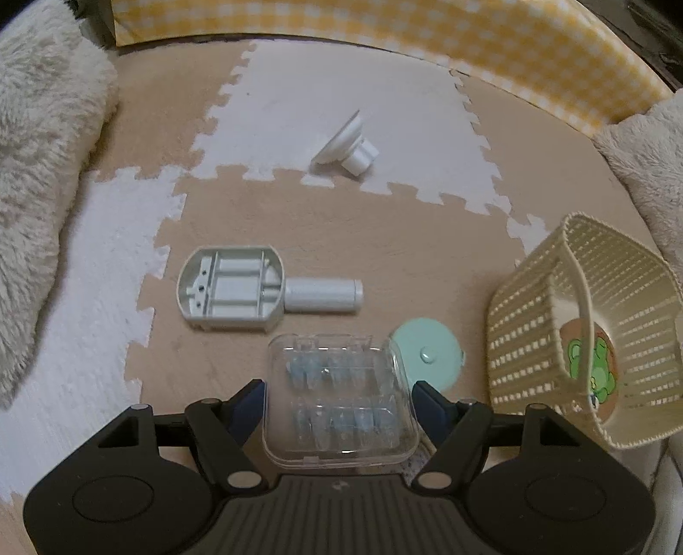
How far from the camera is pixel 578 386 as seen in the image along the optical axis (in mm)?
109

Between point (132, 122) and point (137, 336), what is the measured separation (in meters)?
0.230

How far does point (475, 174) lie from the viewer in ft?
0.944

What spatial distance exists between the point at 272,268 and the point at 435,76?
37.4 cm

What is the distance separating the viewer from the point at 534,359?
0.146 m

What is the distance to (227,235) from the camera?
21.2 centimetres

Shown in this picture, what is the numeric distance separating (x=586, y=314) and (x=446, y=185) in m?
0.191

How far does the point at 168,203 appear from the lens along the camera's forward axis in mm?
216

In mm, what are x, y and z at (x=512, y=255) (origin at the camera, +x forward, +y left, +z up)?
(251, -147, 22)

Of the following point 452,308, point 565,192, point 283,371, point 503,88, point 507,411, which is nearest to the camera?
point 283,371

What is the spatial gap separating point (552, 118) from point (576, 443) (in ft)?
1.857

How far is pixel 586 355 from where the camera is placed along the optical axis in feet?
0.345

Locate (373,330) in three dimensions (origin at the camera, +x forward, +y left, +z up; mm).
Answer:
(200, -20, -33)

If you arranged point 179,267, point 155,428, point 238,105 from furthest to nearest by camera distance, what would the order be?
point 238,105, point 179,267, point 155,428

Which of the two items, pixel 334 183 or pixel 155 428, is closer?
pixel 155 428

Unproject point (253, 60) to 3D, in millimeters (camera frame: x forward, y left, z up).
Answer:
(323, 106, 273)

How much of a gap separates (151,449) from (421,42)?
514 millimetres

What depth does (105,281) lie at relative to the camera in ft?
0.596

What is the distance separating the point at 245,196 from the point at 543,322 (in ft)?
0.698

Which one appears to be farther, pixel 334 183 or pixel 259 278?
pixel 334 183

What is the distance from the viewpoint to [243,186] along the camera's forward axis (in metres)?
0.233

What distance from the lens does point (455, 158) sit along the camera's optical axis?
29.2cm

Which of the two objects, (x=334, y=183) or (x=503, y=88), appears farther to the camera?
(x=503, y=88)
